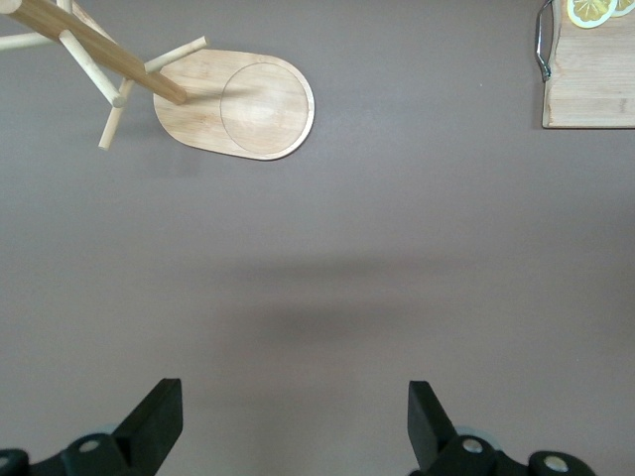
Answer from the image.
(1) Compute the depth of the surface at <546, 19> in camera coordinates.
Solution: Somewhere near 19.5 in.
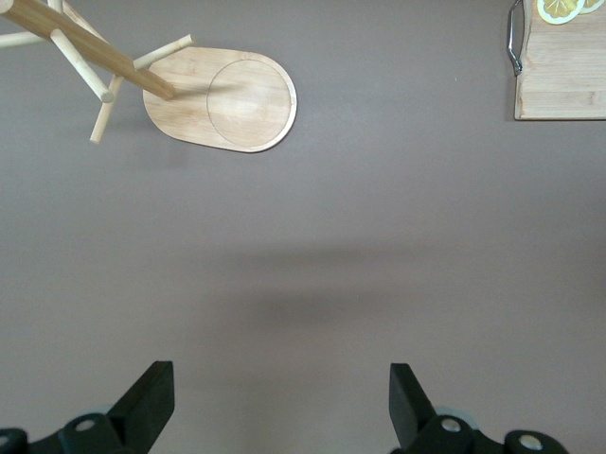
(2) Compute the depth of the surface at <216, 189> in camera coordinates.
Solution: Somewhere near 21.4 in.
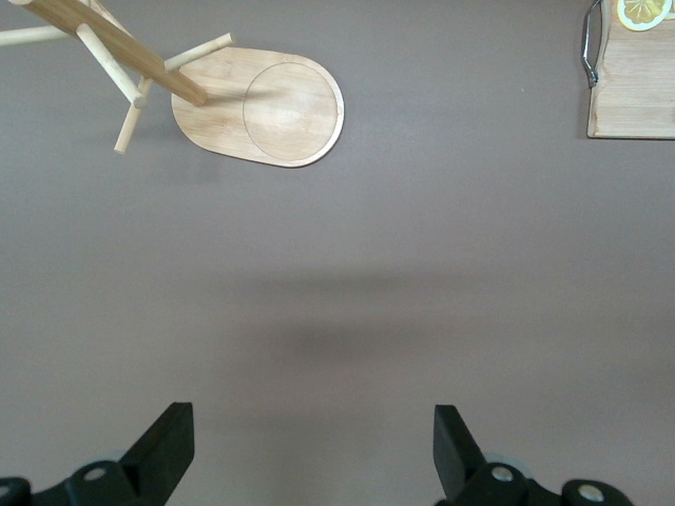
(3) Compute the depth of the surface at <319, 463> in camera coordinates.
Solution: Somewhere near 23.6 in.
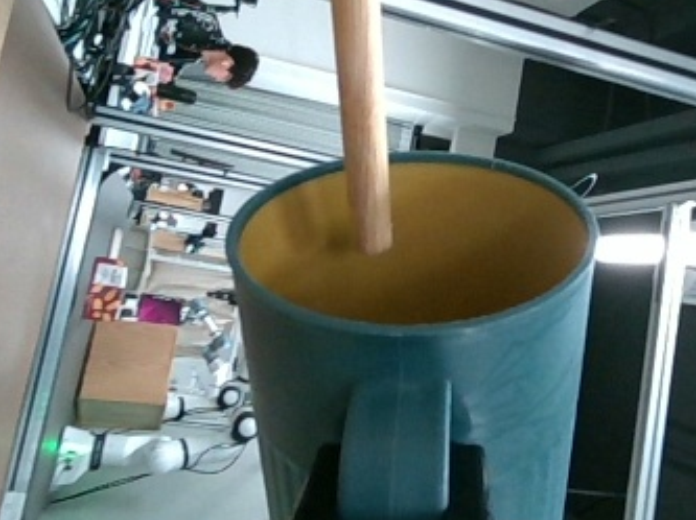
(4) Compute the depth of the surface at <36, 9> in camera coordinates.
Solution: Somewhere near 43.9 in.
